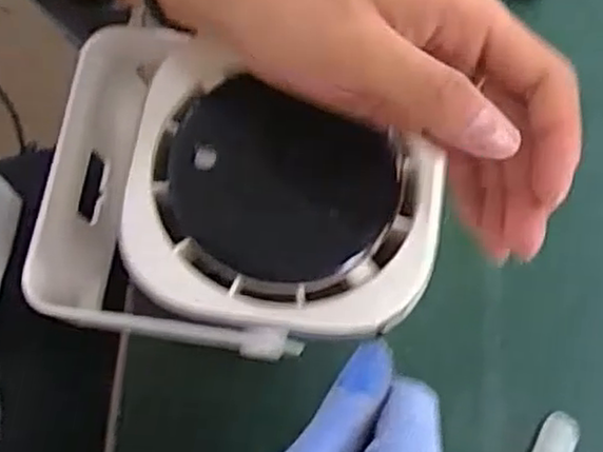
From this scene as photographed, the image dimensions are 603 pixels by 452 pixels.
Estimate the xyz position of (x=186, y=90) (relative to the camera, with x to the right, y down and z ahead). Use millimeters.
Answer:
(-55, -65, 346)

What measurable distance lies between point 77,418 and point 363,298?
0.33 meters

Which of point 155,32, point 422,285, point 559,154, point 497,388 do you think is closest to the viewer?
point 559,154

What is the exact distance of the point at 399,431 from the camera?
0.931 ft

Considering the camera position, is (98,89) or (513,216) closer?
(513,216)

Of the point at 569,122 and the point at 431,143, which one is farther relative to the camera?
the point at 431,143

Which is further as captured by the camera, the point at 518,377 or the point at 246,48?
the point at 518,377

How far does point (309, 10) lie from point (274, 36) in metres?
0.02

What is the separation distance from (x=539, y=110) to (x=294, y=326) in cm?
13.4

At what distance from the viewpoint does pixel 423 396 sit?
0.965 feet

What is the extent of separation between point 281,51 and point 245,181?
0.14m

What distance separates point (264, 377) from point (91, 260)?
0.696 feet

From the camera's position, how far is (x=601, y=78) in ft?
1.59

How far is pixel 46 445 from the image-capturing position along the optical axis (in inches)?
21.56

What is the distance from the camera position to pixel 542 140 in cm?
26.0

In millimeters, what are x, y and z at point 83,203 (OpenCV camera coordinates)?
(-120, -12, 399)

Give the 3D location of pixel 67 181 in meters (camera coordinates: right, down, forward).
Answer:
(-0.125, -0.024, 0.389)

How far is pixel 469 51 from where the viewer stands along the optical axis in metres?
0.27

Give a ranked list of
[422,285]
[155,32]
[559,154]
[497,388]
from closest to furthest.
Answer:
[559,154] < [422,285] < [155,32] < [497,388]

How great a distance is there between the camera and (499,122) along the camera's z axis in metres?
0.26

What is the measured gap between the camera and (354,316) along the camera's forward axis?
31.6 centimetres

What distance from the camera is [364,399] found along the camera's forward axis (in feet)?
0.96

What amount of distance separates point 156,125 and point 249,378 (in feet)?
0.94
